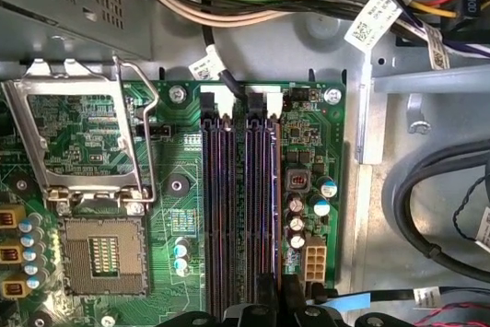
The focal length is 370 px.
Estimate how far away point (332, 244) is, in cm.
18.8
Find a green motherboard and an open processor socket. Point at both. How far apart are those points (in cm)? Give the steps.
Green motherboard: pixel (180, 215), depth ≈ 18.1 cm
Open processor socket: pixel (97, 252), depth ≈ 18.3 cm
Offset across the image ≈ 4.7 cm
Depth offset = 18.3 − 18.1 = 0.2 cm
Total distance = √(offset across the image² + depth offset²) = √(4.7² + 0.2²) = 4.7 cm
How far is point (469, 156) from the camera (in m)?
0.183
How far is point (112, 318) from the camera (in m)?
0.189
